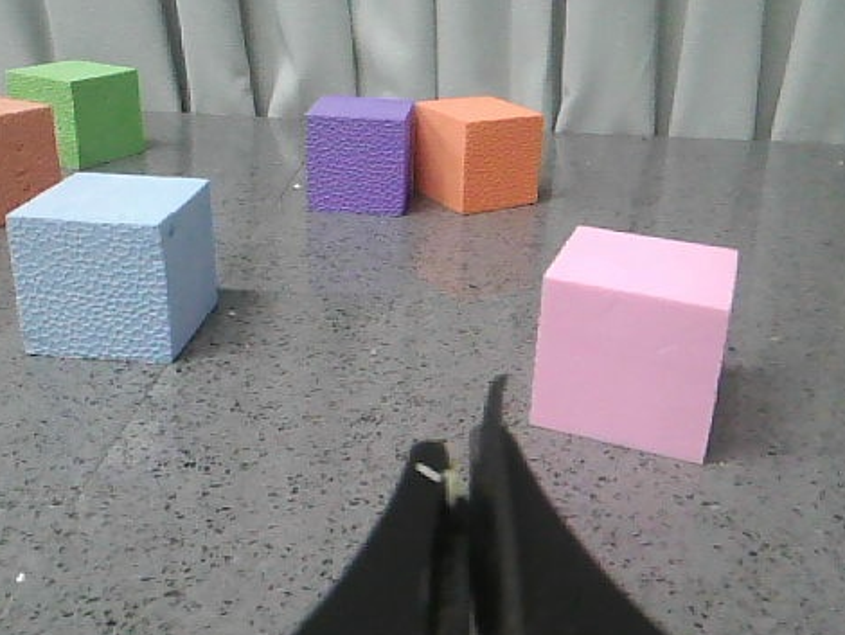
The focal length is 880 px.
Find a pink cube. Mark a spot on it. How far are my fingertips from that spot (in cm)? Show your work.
Where the fingertips would meet: pixel (472, 506), depth ≈ 11.7 cm
Pink cube: pixel (635, 339), depth ≈ 29.8 cm
Forward = object depth − fingertip depth = 29.8 − 11.7 = 18.1 cm
Right of the fingertips ≈ 6.0 cm
Down from the fingertips ≈ -0.6 cm
Total distance = √(forward² + right² + down²) = √(18.1² + 6.0² + (-0.6)²) = 19.1 cm
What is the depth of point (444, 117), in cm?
54.4
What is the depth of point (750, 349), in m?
0.391
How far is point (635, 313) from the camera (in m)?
0.295
